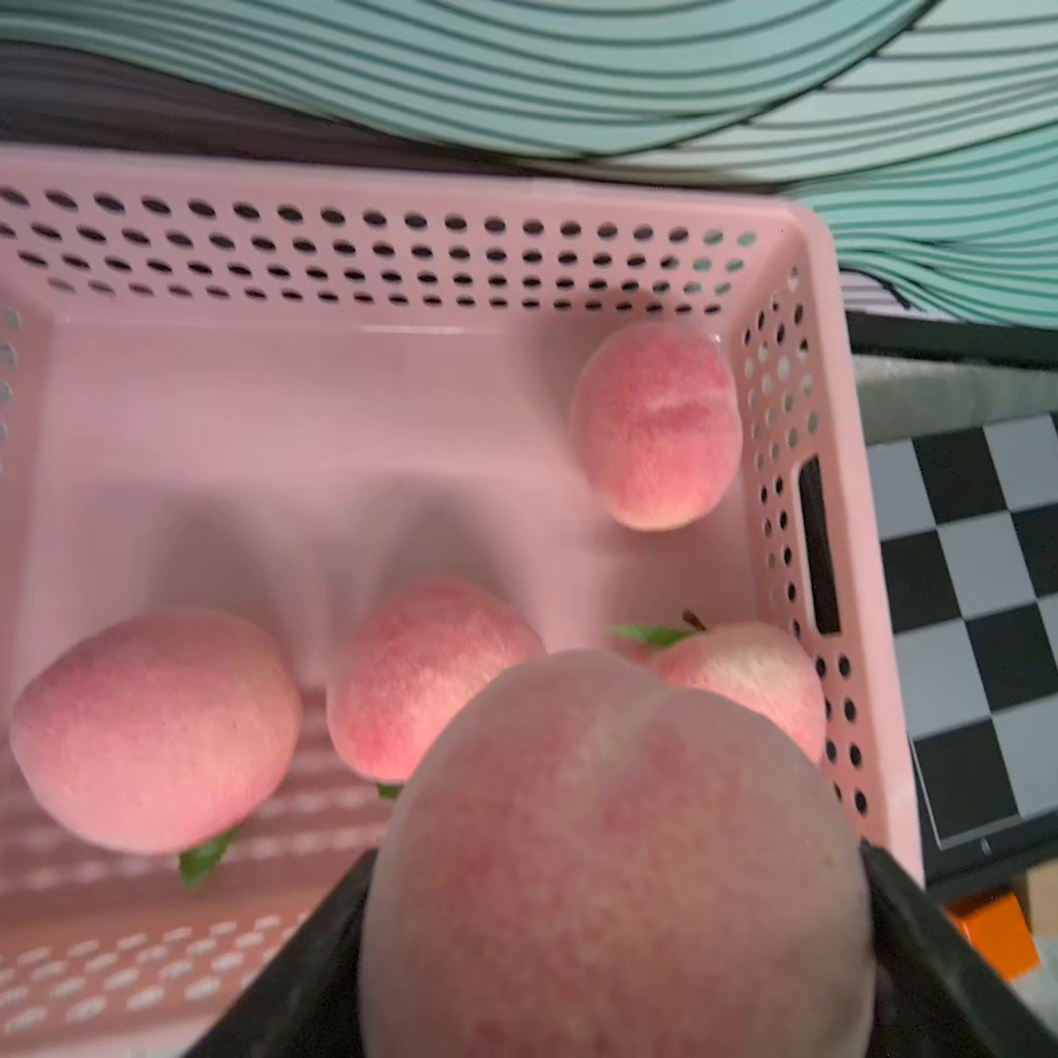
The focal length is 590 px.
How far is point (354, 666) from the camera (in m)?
0.19
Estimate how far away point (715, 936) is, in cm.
6.3
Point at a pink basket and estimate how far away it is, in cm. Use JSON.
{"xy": [151, 380], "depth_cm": 26.0}
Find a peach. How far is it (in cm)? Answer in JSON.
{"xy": [615, 897], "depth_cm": 6.3}
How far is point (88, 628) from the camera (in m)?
0.24
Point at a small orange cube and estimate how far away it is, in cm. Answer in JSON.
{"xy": [986, 916], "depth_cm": 25.0}
